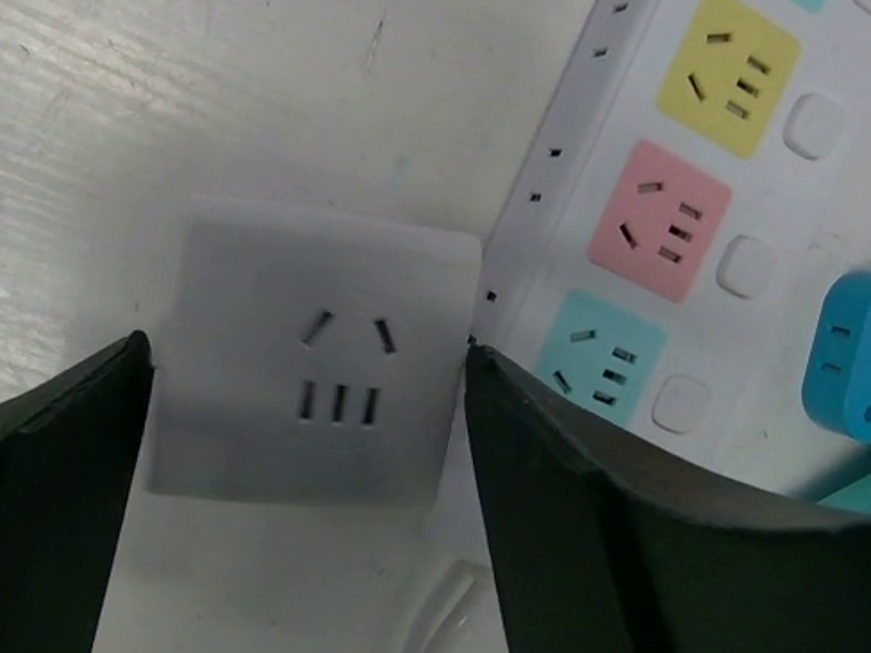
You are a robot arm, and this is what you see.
[request] If the picture were rotated 270 degrees clockwise, would the white cube socket adapter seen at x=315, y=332 appear below or above the blue plug?
[reply] Below.
[request] Would a stick that only spans the distance from the camera to the white cube socket adapter be long enough to touch the blue plug from the camera?
[reply] No.
[request] Assuming the lens faces south, is the white cube socket adapter west or east of the blue plug?
[reply] East.
